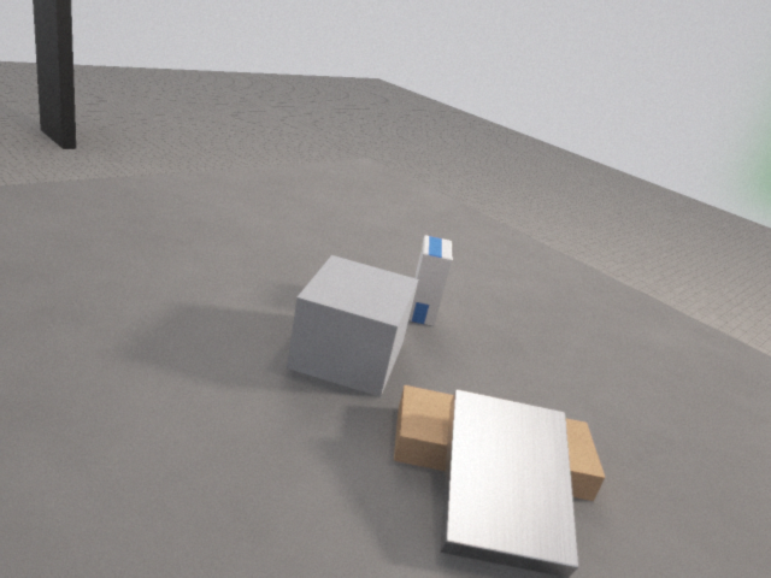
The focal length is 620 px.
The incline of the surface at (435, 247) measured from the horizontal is 0°.
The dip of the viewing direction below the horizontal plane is 27°.
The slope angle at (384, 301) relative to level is 0°.
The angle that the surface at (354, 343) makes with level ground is 90°.
